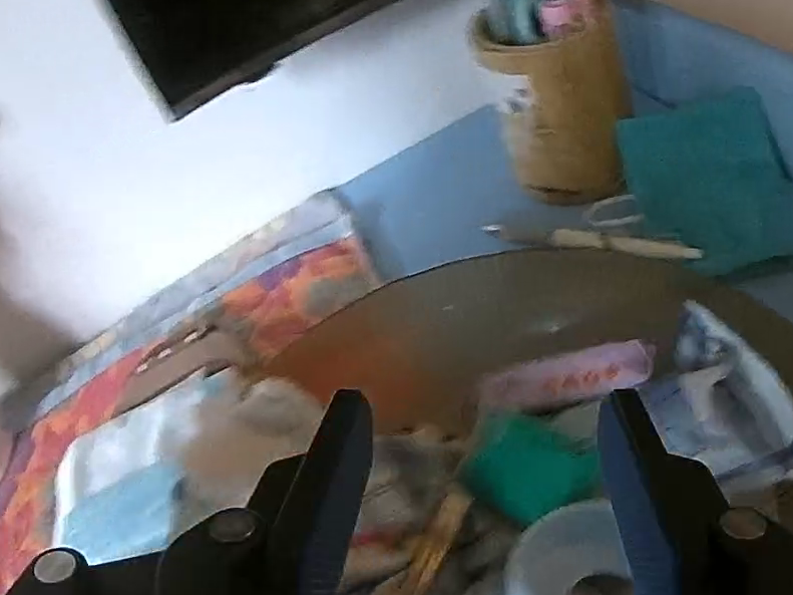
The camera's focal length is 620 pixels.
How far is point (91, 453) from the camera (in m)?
0.290
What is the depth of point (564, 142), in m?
0.381
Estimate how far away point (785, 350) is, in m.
0.229
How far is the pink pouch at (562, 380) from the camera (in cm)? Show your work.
Real size ~ 8.0 cm
Endpoints: (477, 404), (656, 354)
Apparent size = sqrt((656 - 477)**2 + (404 - 354)**2) = 186 px
Depth = focal length * real size / apparent size = 620 * 8.0 / 186 = 26.7 cm
